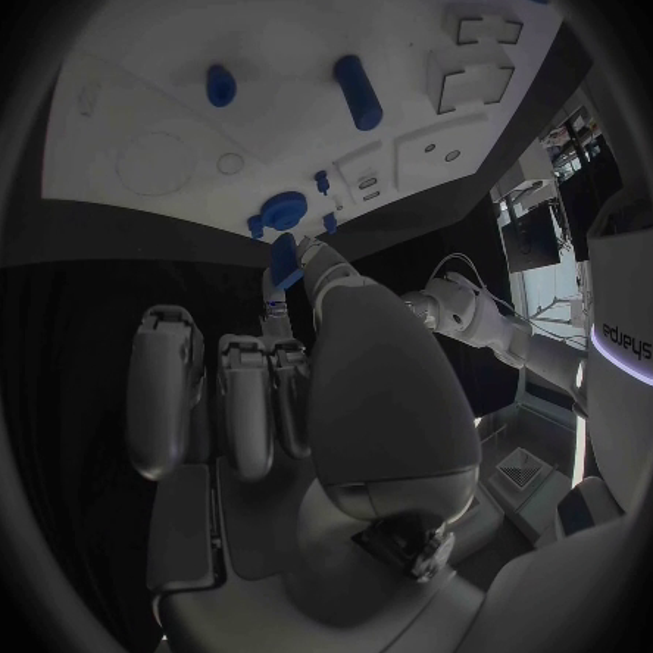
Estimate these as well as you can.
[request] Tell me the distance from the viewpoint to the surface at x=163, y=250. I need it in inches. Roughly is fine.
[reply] It's 8 in away.
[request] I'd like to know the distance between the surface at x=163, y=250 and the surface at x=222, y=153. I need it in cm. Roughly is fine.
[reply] I'd say 17 cm.
